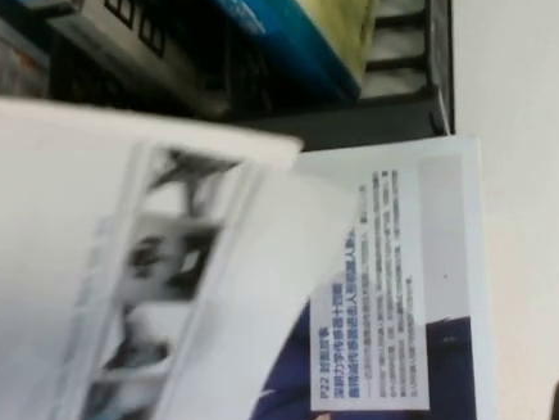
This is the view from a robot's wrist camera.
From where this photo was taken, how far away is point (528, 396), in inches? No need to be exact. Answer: 14 in
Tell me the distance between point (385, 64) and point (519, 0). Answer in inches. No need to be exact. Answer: 3 in
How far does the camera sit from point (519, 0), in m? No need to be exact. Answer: 0.40 m
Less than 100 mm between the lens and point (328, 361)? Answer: no
